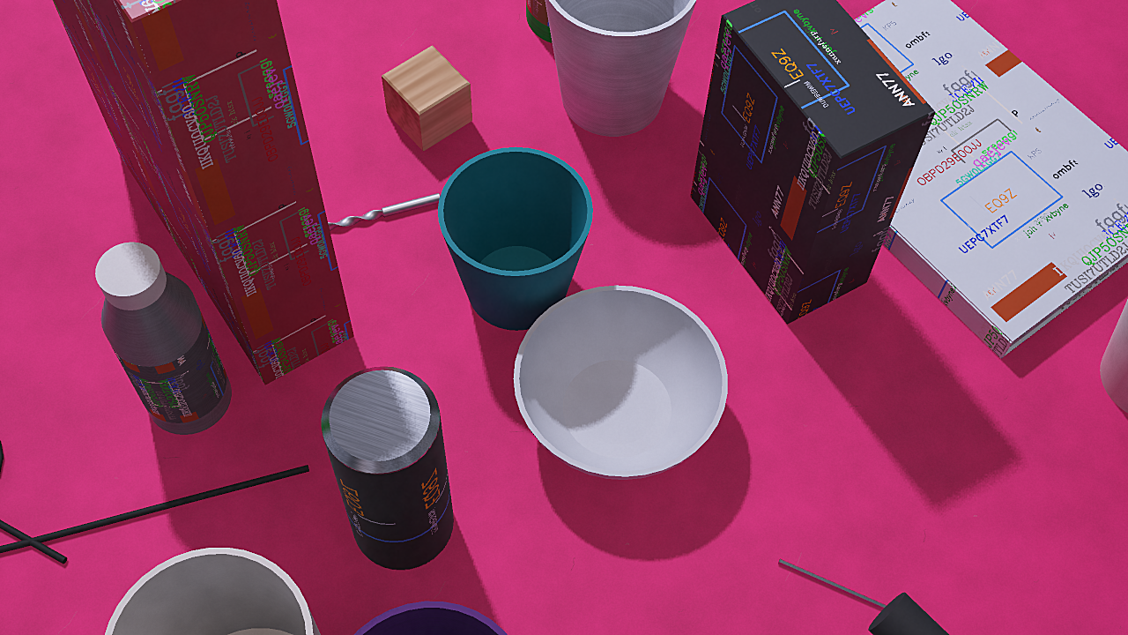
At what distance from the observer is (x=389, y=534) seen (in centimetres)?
67.4

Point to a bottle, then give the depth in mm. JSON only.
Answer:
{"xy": [161, 340], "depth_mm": 675}

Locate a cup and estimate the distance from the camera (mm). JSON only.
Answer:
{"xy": [515, 232], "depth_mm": 808}

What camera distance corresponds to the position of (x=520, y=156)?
761 millimetres

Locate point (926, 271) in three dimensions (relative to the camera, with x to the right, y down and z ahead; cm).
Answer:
(21.1, -2.7, 80.5)

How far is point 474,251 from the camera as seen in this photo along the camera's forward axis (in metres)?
0.800

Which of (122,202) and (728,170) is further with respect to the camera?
(122,202)

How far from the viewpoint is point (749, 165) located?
0.750 m

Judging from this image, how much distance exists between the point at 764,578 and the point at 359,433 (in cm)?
24.0

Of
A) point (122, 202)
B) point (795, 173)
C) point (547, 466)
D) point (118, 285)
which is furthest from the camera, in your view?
point (122, 202)

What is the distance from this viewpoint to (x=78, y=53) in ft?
2.466

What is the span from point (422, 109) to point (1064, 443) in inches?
16.24

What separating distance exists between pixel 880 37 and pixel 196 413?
0.481 m

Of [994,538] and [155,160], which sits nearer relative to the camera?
[155,160]

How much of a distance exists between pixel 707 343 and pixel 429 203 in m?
0.196

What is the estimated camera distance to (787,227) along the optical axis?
742mm

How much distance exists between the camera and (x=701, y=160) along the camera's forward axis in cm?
80.4

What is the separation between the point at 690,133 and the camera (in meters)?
0.866

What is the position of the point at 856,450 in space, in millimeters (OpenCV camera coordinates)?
(160, 73, 761)
